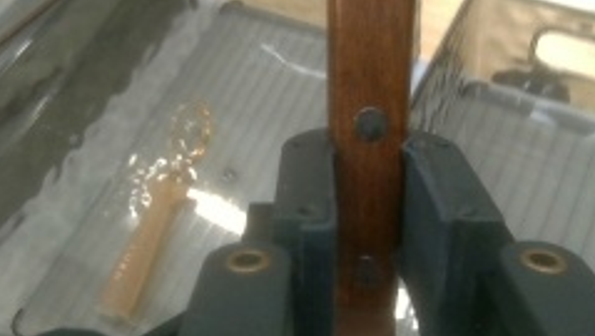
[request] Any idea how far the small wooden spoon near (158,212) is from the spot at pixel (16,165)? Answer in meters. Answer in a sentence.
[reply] The direct distance between the small wooden spoon near (158,212) and the spot at pixel (16,165) works out to 0.078 meters.
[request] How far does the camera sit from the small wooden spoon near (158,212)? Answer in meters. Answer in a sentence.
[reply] The distance between the lens and the small wooden spoon near (158,212) is 0.318 meters.
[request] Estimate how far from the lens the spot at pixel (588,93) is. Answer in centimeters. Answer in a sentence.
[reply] The camera is separated from the spot at pixel (588,93) by 28.5 centimeters.
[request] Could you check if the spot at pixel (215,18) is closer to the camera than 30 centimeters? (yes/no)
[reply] No.
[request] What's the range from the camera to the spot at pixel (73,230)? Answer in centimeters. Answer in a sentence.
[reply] From the viewpoint of this photo, the spot at pixel (73,230) is 32.5 centimeters away.
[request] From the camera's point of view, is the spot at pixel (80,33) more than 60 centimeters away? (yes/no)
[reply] No.
